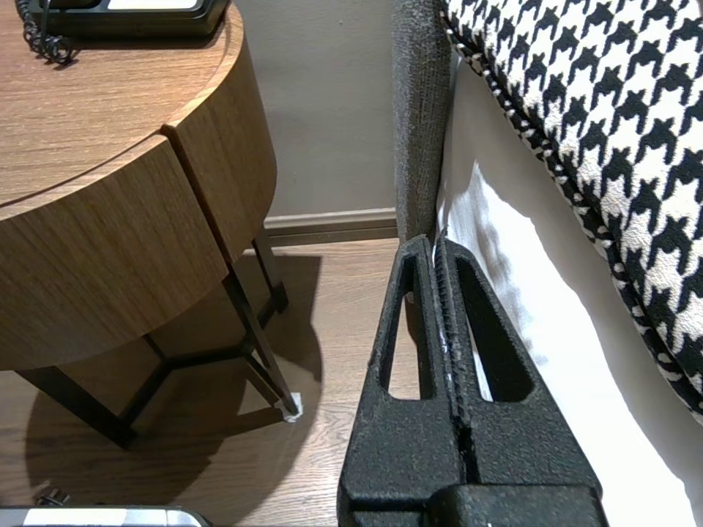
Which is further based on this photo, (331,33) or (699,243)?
(331,33)

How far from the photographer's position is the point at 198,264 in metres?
0.423

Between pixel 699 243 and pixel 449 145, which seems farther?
pixel 449 145

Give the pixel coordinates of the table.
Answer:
(56, 184)

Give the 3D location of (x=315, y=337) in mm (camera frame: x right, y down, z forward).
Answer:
(-68, 145, 933)

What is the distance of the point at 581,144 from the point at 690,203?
7.3 centimetres

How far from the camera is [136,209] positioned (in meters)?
0.351

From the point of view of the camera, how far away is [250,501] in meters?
0.736

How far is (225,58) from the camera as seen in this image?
1.381 ft

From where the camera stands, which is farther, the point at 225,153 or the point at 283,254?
the point at 283,254

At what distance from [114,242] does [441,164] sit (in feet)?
1.019

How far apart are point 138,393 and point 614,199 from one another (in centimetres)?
81.5

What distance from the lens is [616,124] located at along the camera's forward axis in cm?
22.8

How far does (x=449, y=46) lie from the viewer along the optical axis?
392 mm

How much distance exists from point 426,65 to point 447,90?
0.101ft

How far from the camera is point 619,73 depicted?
0.231m

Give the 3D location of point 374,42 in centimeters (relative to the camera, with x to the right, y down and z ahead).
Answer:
(3.5, -31.9, 67.0)

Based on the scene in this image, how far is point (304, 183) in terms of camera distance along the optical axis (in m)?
0.943
